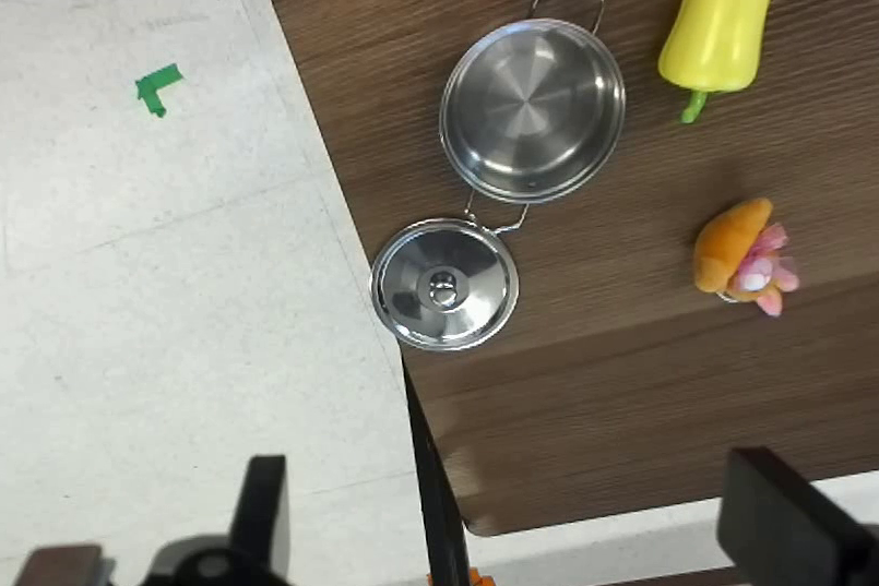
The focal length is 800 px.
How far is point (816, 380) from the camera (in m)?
0.56
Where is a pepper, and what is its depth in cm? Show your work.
Position in the image: (712, 44)
Opposite edges: (663, 50), (757, 66)
Apparent size = sqrt((757 - 663)**2 + (66 - 50)**2) = 95 px
Real size ~ 5.0 cm
Depth = focal length * real size / apparent size = 800 * 5.0 / 95 = 42.1 cm
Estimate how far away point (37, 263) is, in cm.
141.1
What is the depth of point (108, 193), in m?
1.32
